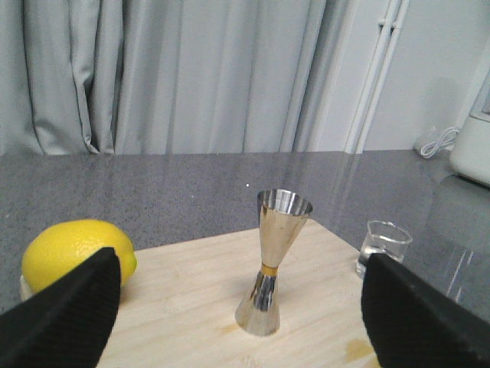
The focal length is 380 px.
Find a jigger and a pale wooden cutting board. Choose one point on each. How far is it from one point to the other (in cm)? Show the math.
Jigger: pixel (283, 211), depth ≈ 31.7 cm
Pale wooden cutting board: pixel (186, 289), depth ≈ 36.1 cm
Difference across the image ≈ 11.9 cm
Depth difference = 36.1 − 31.7 = 4.4 cm
Straight-line distance = √(difference across the image² + depth difference²) = √(11.9² + 4.4²) = 12.7 cm
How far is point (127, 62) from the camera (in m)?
0.658
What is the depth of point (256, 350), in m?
0.308
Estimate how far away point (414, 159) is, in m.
1.162
